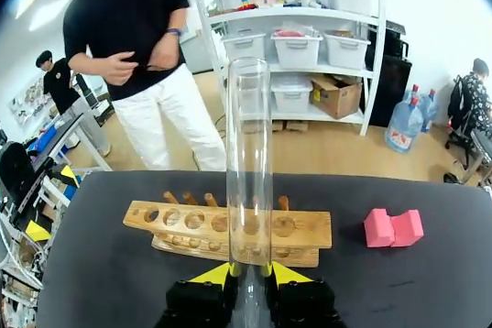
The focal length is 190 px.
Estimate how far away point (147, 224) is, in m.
0.196
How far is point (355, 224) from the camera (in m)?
0.254
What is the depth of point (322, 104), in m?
1.341
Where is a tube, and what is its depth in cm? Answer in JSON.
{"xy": [248, 175], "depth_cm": 9.6}
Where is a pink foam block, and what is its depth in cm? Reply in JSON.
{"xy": [408, 225], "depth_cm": 20.3}
